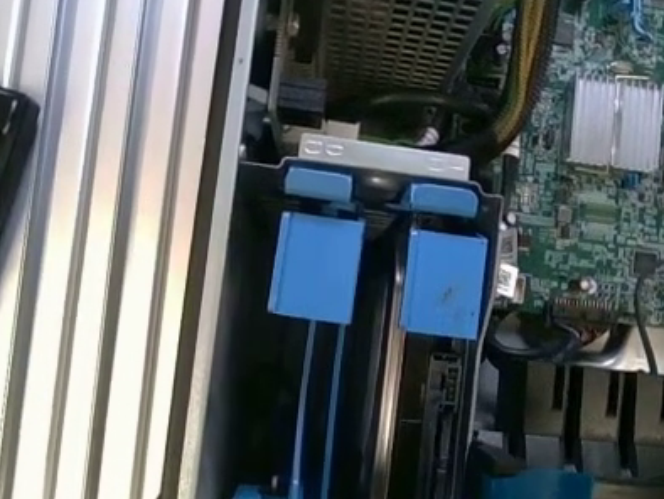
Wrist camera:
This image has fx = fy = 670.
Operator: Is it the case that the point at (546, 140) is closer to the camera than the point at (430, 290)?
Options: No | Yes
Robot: No
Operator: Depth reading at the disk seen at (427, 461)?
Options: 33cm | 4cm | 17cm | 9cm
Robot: 17cm
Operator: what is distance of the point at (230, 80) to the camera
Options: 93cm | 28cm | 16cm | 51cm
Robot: 16cm
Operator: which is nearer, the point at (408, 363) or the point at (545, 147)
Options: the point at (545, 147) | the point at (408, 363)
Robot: the point at (408, 363)
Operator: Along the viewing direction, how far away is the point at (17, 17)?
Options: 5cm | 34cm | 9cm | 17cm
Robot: 34cm
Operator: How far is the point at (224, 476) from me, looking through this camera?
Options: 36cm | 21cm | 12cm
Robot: 21cm
